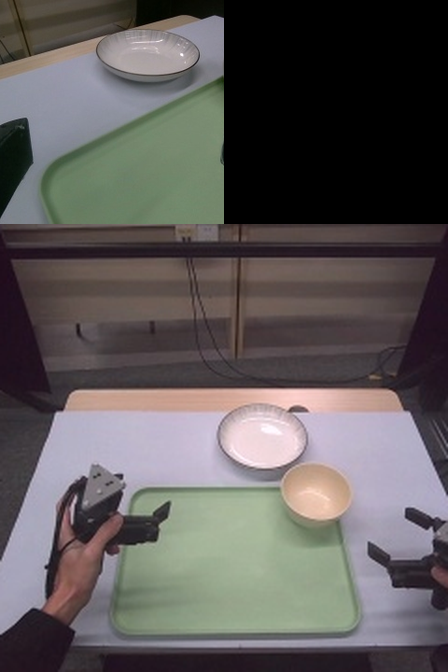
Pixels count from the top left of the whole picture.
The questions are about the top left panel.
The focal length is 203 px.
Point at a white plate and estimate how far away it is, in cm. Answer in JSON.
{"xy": [147, 52], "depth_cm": 40.1}
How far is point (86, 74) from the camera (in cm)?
35.9
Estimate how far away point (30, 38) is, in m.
1.390
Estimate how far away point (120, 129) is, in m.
0.246
